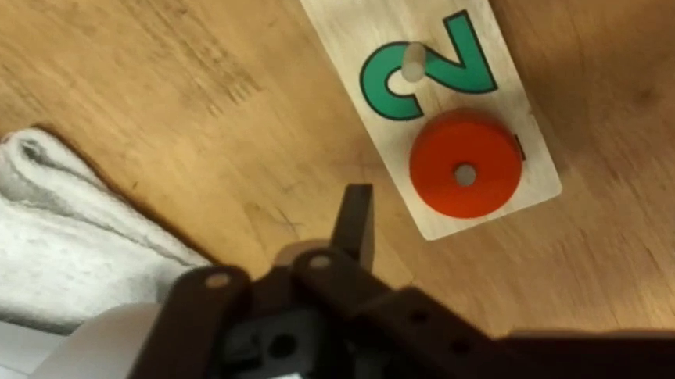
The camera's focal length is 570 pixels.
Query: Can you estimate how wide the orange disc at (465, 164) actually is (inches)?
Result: approximately 1.4 inches
